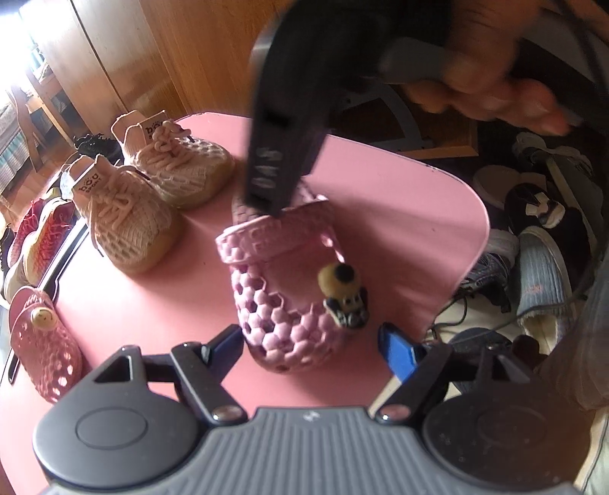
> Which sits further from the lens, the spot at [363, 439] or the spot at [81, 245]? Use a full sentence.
Checking the spot at [81, 245] against the spot at [363, 439], the farther from the camera turns out to be the spot at [81, 245].
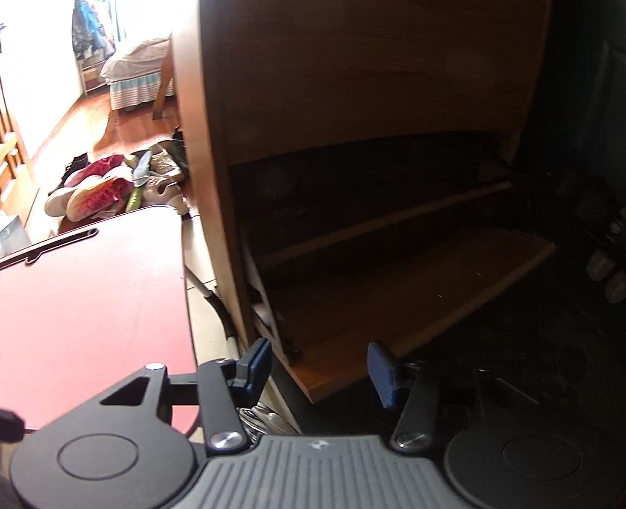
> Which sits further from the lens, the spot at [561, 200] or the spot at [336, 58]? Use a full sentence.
Checking the spot at [336, 58] against the spot at [561, 200], the farther from the camera turns out to be the spot at [561, 200].
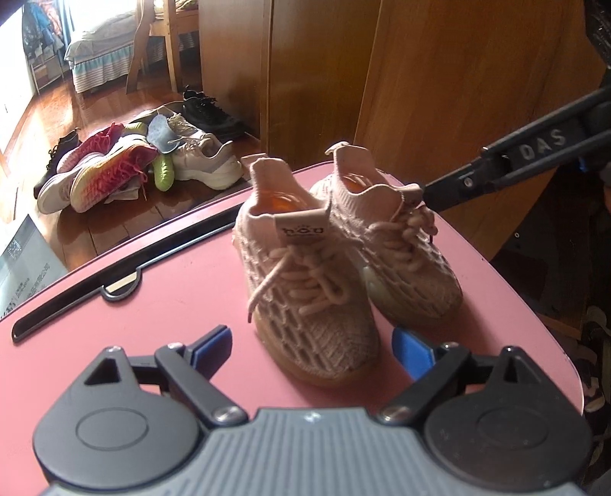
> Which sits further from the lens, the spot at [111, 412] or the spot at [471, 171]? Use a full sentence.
Checking the spot at [471, 171] against the spot at [111, 412], the farther from the camera turns out to be the spot at [471, 171].
